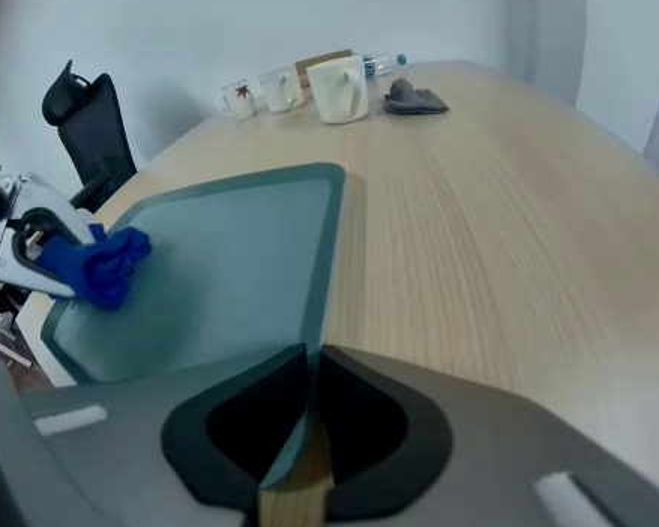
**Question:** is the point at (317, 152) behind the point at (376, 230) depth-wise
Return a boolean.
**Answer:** True

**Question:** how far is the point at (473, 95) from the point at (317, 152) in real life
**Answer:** 12.2 inches.

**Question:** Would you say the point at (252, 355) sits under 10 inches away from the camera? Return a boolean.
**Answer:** True

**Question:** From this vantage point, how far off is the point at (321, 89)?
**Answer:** 10.6 inches.

